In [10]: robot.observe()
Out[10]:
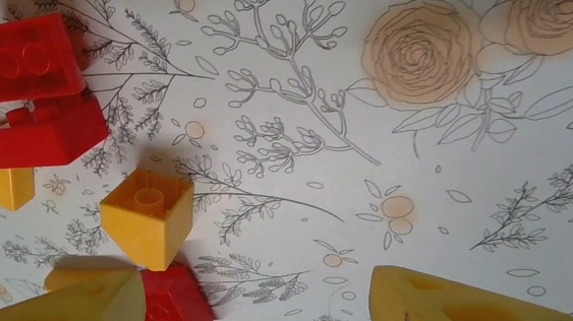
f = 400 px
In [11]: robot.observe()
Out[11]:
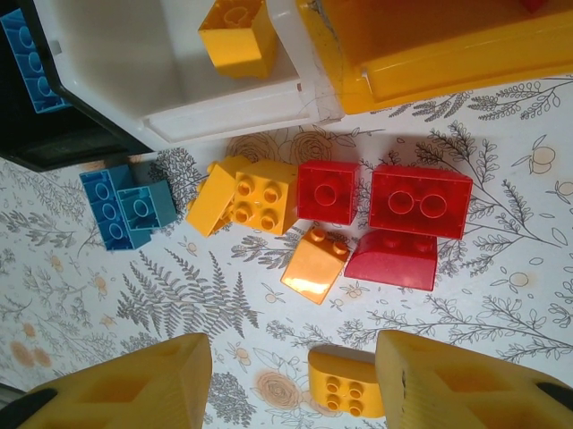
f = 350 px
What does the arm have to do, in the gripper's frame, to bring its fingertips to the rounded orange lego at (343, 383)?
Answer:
Right by 3.8 cm, then down by 13.5 cm, then forward by 9.8 cm.
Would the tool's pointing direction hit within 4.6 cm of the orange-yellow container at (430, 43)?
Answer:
Nope.
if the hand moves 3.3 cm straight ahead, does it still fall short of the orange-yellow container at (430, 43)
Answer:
Yep.
